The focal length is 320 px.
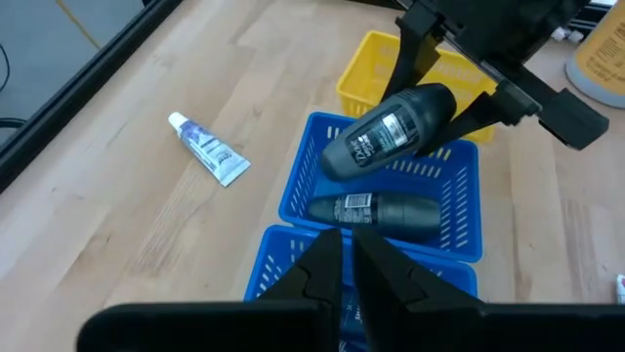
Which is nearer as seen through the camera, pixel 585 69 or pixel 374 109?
pixel 374 109

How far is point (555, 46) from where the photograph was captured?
0.441 metres

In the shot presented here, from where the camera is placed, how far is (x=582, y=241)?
29.1cm

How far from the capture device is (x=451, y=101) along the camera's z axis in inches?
9.58

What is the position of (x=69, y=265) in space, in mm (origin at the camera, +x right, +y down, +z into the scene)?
(-215, 76, 274)

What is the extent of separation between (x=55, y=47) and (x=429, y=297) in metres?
2.331

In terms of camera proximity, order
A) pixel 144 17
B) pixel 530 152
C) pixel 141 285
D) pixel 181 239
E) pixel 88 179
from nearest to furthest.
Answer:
pixel 141 285, pixel 181 239, pixel 88 179, pixel 530 152, pixel 144 17

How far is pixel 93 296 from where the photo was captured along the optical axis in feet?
0.855

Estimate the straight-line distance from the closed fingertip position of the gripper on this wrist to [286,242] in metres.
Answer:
0.139

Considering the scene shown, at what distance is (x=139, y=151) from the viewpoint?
1.108ft

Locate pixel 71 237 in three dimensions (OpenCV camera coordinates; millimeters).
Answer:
(-223, 53, 287)

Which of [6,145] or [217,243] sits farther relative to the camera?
[6,145]

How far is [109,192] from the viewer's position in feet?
1.023

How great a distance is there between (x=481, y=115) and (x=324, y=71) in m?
0.239

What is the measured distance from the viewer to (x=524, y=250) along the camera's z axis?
0.286 metres

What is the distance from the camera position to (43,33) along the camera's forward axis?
5.847ft

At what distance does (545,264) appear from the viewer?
28.0 centimetres

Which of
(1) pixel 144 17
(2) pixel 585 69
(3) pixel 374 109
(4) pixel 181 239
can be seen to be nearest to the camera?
(3) pixel 374 109

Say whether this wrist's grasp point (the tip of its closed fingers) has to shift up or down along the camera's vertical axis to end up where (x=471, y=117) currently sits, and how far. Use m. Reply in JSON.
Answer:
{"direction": "up", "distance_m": 0.061}

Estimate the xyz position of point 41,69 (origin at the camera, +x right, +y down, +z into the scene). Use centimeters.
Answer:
(-142.3, -56.7, 162.7)

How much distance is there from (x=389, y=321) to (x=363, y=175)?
0.590 feet

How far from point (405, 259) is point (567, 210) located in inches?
12.70

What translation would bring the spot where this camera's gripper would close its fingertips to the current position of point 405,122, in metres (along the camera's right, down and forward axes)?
(0.055, -0.060, 0.118)

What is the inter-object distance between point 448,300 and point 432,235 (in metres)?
0.213

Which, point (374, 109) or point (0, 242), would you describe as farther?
point (0, 242)

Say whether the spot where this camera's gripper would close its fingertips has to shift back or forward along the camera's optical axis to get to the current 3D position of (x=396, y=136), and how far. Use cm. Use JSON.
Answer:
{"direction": "forward", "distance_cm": 11.9}

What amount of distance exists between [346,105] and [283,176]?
3.80 inches
